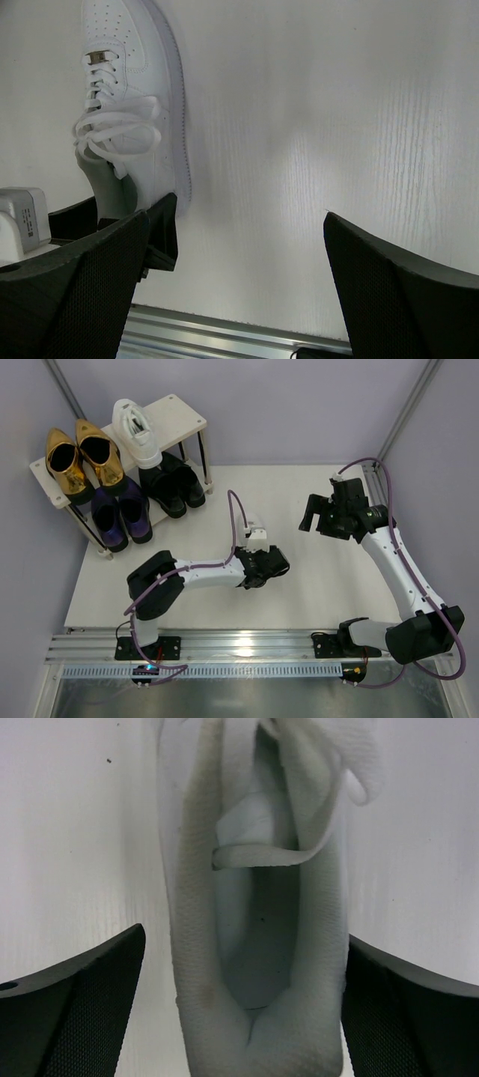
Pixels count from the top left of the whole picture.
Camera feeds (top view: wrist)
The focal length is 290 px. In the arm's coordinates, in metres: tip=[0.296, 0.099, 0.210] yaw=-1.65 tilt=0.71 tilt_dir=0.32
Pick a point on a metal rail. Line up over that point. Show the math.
Metal rail: pixel (224, 333)
Where the gripper would land: (292, 157)
Offset right in the image ~ -0.085 m
Offset up in the image ~ -0.261 m
Image right, in the arm's axes = (cos(yaw), sin(yaw)) = (cos(-1.65), sin(-1.65)) = (-0.079, -0.997)
Image up, in the arm's axes = (-sin(yaw), cos(yaw)) = (0.997, -0.079)
Move = offset right * image right + offset up * image up = -0.085 * (-0.079, -0.997) + (-0.261) * (0.997, -0.079) = (-0.254, 0.105) m
Target = tip + move = (0.296, 0.099) + (-0.254, 0.105) = (0.042, 0.204) m
Length of the move = sqrt((-0.254)**2 + 0.105**2) = 0.275 m
Lined up already (within 0.02 m)? 0.275 >= 0.02, so no
